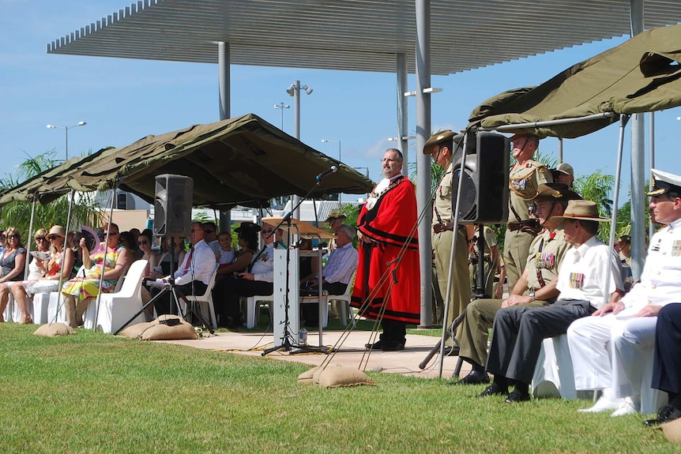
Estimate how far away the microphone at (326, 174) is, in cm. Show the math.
Edges: (316, 179), (337, 166)
Real size across the view ≈ 24.5 cm
Size in the image = √((337 - 316)² + (179 - 166)²) = 25 px
Focal length ≈ 1030 px
Distance = focal length · real size / size in the image = 1030 · 24.5 / 25 = 1009.4 cm
